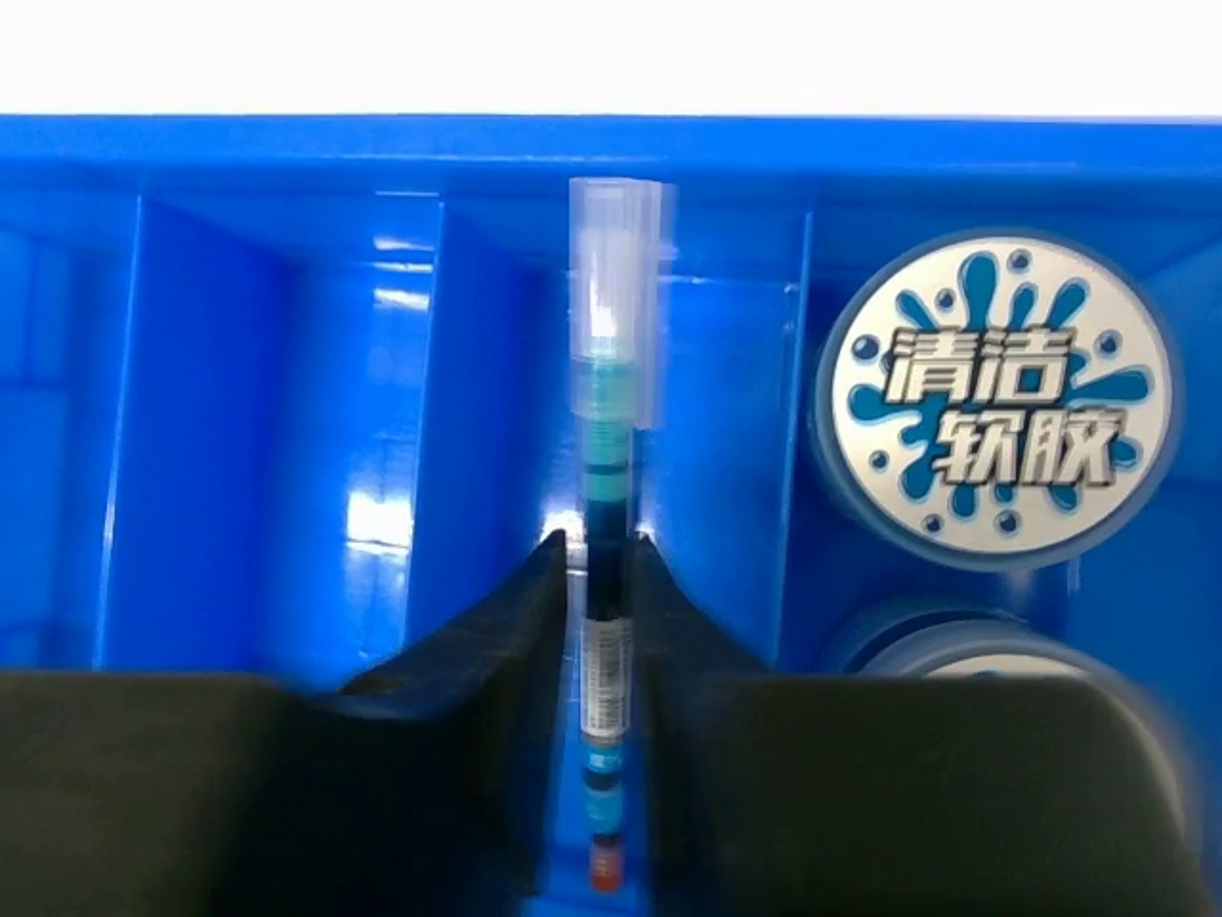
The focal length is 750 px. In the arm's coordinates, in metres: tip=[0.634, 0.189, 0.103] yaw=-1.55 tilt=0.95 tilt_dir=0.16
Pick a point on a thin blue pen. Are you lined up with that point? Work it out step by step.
Thin blue pen: at (613, 459)
Going straight down, the gripper lands at: (598, 549)
Gap right in the image ~ 0.007 m
Gap up in the image ~ 0.017 m
Image right, in the arm's axes = (cos(yaw), sin(yaw)) = (cos(-1.55), sin(-1.55)) = (0.021, -1.000)
Image up, in the arm's axes = (-sin(yaw), cos(yaw)) = (1.000, 0.021)
Move = gap right * image right + gap up * image up = 0.007 * (0.021, -1.000) + 0.017 * (1.000, 0.021) = (0.017, -0.007) m
Goal = tip + move = (0.634, 0.189) + (0.017, -0.007) = (0.651, 0.182) m
Length of the move = sqrt(0.017**2 + (-0.007)**2) = 0.018 m
Lined up (within 0.02 m)? 0.018 < 0.02, so yes
